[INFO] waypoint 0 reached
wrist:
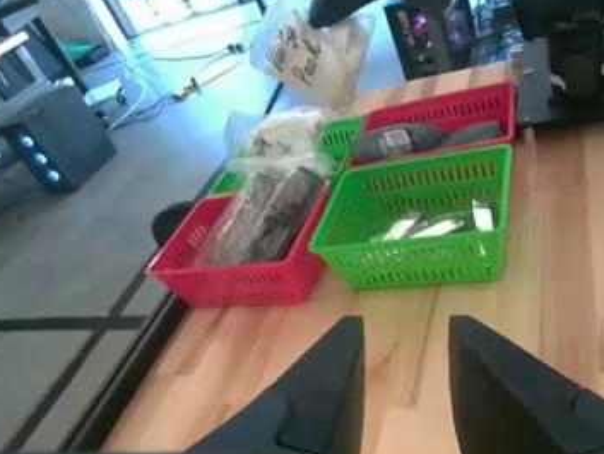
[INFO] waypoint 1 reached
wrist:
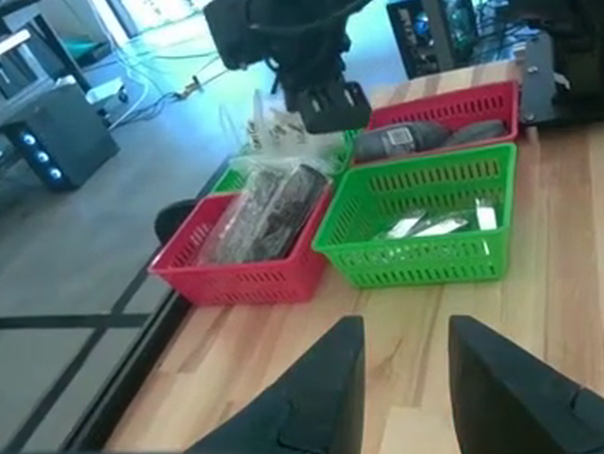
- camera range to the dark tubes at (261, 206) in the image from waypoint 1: 0.525 metres
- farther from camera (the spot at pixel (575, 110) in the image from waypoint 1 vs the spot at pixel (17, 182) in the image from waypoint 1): The spot at pixel (17, 182) in the image from waypoint 1
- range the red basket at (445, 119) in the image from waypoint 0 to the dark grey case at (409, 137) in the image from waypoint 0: 0.064 metres
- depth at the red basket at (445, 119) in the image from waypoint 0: 0.555 metres
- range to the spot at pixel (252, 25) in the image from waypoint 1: 0.410 metres
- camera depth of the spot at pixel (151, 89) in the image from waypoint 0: 4.476 metres
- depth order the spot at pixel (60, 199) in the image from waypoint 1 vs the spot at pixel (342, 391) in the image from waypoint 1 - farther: The spot at pixel (60, 199) in the image from waypoint 1
